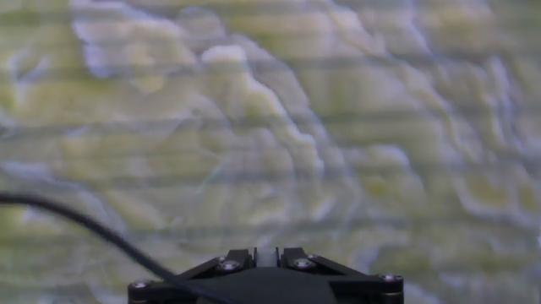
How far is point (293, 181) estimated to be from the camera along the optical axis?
281 millimetres

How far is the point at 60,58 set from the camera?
10.75 inches

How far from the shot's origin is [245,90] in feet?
0.90

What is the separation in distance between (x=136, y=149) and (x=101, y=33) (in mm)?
86

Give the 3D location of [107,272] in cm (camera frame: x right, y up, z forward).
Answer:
(-12.4, -9.3, 28.8)

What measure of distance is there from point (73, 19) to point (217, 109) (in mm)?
119

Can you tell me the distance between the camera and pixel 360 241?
285 millimetres

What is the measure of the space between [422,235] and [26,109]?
303mm

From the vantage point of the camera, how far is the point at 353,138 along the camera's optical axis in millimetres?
278

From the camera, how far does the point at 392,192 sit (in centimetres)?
28.1

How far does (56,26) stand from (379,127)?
9.48 inches

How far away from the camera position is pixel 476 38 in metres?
0.27

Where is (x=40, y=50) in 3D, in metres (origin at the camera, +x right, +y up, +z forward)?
(-0.165, 0.070, 0.272)

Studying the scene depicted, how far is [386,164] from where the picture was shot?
28.0cm

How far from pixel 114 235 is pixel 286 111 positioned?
15.7 cm

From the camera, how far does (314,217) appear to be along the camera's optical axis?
0.28 meters

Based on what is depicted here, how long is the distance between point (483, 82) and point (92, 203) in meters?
0.30

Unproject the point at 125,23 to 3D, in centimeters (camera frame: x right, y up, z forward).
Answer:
(-10.4, 8.8, 27.1)
